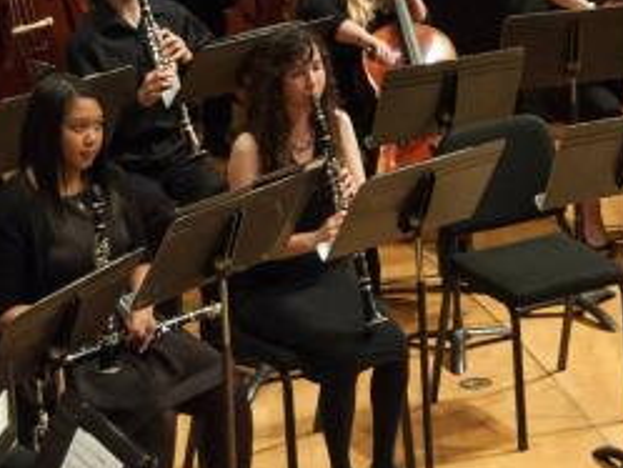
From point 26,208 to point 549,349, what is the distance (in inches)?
95.8

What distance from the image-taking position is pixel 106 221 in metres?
6.39

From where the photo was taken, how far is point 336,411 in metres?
6.83

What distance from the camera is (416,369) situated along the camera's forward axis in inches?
317

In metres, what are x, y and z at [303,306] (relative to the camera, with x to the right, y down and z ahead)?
(-0.02, 0.19, 6.79)

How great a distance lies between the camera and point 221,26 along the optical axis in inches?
368

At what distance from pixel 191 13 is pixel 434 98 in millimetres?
1512

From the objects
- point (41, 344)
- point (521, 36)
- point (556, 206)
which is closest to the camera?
point (41, 344)

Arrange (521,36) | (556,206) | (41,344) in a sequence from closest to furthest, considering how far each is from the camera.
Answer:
(41,344), (556,206), (521,36)

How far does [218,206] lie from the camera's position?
19.1ft

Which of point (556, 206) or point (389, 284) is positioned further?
point (389, 284)

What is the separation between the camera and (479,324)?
27.8ft

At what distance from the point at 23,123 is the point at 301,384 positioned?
165 cm

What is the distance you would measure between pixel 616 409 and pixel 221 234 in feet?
7.05

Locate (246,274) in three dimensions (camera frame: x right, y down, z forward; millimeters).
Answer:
(-173, 107, 6851)

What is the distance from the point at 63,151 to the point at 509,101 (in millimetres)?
1697

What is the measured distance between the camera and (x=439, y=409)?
25.5ft

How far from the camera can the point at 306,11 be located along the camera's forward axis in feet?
26.4

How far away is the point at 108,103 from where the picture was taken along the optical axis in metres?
6.96

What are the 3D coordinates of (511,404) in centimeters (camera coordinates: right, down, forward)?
(61, 52, 777)

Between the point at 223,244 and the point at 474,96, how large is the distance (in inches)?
64.2

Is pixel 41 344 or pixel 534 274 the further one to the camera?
pixel 534 274

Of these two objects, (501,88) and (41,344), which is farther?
(501,88)
